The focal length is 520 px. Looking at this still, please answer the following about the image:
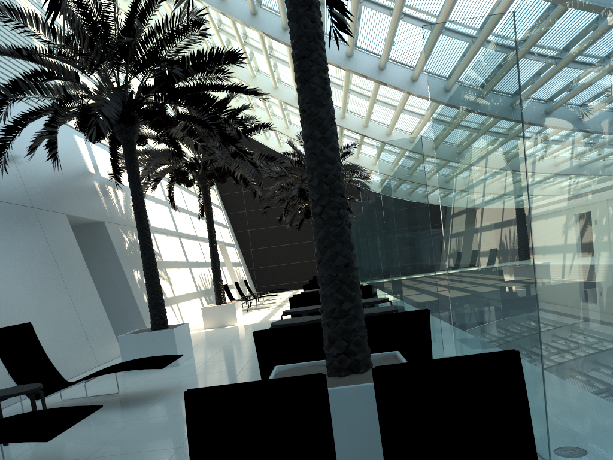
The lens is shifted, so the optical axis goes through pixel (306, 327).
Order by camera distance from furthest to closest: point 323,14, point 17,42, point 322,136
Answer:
point 323,14, point 17,42, point 322,136

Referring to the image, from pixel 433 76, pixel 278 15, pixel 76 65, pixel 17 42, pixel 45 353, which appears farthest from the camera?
pixel 278 15

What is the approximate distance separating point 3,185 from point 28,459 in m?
6.50

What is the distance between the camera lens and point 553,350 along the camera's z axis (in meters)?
2.94

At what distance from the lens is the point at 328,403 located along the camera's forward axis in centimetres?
252

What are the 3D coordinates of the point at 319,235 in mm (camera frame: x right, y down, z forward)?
(92, -632, 3583)

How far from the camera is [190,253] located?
2073 cm

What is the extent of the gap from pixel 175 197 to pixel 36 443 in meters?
17.8

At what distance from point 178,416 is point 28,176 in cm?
734

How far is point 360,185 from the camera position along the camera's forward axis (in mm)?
8567

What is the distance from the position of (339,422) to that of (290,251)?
31.1 meters

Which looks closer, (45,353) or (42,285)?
(45,353)

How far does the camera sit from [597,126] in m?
2.20

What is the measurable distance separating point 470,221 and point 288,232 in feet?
102

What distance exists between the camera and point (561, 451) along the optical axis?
3.01 m

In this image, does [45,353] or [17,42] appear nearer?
[45,353]

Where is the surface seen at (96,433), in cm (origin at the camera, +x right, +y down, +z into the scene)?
(-215, 109, 534)

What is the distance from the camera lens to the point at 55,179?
11.4 meters

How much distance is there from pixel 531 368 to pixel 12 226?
9.05 meters

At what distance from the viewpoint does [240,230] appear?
33.7 metres

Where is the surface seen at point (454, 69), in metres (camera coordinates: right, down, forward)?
(0.84, -1.45, 2.95)

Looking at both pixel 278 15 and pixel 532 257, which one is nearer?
pixel 532 257

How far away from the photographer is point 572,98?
2.38 metres
